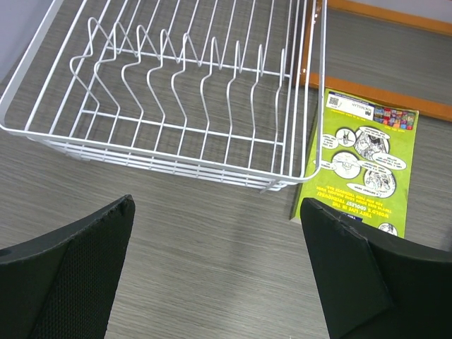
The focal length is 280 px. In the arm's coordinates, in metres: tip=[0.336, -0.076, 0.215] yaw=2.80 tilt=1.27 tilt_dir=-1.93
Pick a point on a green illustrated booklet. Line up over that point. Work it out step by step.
Green illustrated booklet: at (361, 180)
Where the gripper would land: (212, 249)
Error right in the picture ~ 0.185 m
Error up in the picture ~ 0.081 m
Picture right, in the arm's axes = (cos(yaw), sin(yaw)) = (cos(2.80), sin(2.80)) = (-0.942, 0.335)
Picture up, in the arm's axes = (-sin(yaw), cos(yaw)) = (-0.335, -0.942)
Move = error right * picture right + error up * picture up = 0.185 * (-0.942, 0.335) + 0.081 * (-0.335, -0.942) = (-0.201, -0.014) m
Goal = tip + move = (0.336, -0.076) + (-0.201, -0.014) = (0.135, -0.090) m
Length of the move = sqrt((-0.201)**2 + (-0.014)**2) = 0.201 m
Lined up already (within 0.02 m)? 0.201 >= 0.02, so no
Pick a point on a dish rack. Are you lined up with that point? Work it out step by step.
Dish rack: at (168, 86)
Where the gripper would land: (212, 249)
Error right in the picture ~ -0.067 m
Error up in the picture ~ 0.229 m
Picture right, in the arm's axes = (cos(yaw), sin(yaw)) = (cos(2.80), sin(2.80)) = (-0.942, 0.335)
Picture up, in the arm's axes = (-sin(yaw), cos(yaw)) = (-0.335, -0.942)
Move = error right * picture right + error up * picture up = -0.067 * (-0.942, 0.335) + 0.229 * (-0.335, -0.942) = (-0.014, -0.238) m
Goal = tip + move = (0.336, -0.076) + (-0.014, -0.238) = (0.322, -0.314) m
Length of the move = sqrt((-0.014)**2 + (-0.238)**2) = 0.238 m
Lined up (within 0.02 m)? 0.238 >= 0.02, so no
